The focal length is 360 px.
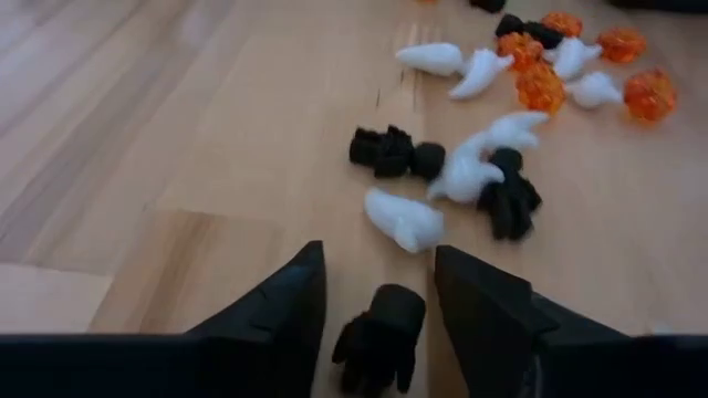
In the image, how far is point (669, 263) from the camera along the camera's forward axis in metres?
0.115

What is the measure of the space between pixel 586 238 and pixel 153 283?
0.138 m

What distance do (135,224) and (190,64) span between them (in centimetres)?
8.8

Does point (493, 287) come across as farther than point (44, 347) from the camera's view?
Yes

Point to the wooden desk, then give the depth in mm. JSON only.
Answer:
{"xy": [199, 133], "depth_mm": 141}

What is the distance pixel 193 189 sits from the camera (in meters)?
0.125

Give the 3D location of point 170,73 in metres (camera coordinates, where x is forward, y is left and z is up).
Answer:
(0.162, 0.085, 0.059)

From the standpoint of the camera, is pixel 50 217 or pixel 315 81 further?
pixel 315 81

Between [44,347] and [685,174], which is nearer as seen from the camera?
[44,347]

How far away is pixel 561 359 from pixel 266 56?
16.9 cm

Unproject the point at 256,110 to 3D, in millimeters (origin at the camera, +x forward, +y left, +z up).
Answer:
(150, 42, 39)

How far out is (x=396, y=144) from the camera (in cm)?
13.0

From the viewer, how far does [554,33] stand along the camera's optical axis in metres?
0.183

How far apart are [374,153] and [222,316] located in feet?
0.271

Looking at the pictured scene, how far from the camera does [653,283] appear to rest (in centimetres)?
11.1

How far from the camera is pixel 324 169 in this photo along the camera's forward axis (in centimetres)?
13.3

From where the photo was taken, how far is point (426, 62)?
6.63 inches

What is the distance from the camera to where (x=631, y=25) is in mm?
206
